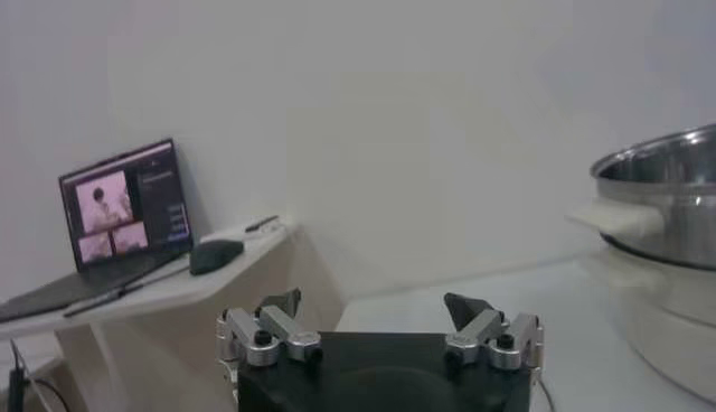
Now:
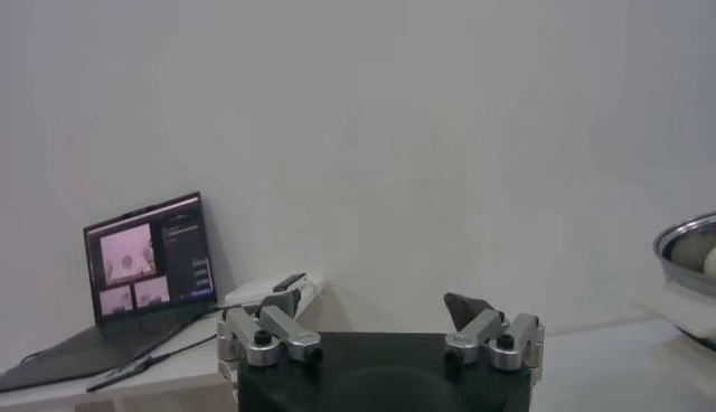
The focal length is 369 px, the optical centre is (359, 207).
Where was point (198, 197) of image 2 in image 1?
[171, 143]
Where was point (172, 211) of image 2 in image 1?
[146, 157]
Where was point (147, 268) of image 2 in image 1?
[124, 214]
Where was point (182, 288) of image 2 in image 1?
[159, 233]
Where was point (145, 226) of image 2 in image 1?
[120, 174]
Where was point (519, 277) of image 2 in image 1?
[481, 215]
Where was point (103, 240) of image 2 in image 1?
[79, 188]
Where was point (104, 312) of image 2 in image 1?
[84, 259]
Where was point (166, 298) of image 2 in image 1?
[144, 243]
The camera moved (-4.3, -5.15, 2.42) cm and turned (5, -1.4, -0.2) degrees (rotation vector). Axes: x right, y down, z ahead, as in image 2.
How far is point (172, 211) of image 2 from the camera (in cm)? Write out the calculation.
In image 1: (146, 157)
Lens distortion: small
Without the rotation = (146, 157) rotated by (-5, 1.4, 0.2) degrees = (160, 189)
Shift in y = 189 - 211 = -22 px
Pixels from centre = 189 - 207 = -18 px
Depth = (focal length × move down - pixels from centre × move ahead) / shift = (369 × (-5.15) - (-18) × 2.42) / (-22) = (-1900.35 - (-43.56)) / (-22) = -1856.79 / (-22) = 84.4 cm
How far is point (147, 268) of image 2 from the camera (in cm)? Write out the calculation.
In image 1: (124, 214)
Lens distortion: small
Without the rotation = (124, 214) rotated by (-5, 1.4, 0.2) degrees = (135, 245)
Shift in y = 245 - 268 = -23 px
Pixels from centre = 245 - 207 = 38 px
Depth = (focal length × move down - pixels from centre × move ahead) / shift = (369 × (-5.15) - 38 × 2.42) / (-23) = (-1900.35 - 91.96) / (-23) = -1992.31 / (-23) = 86.6 cm
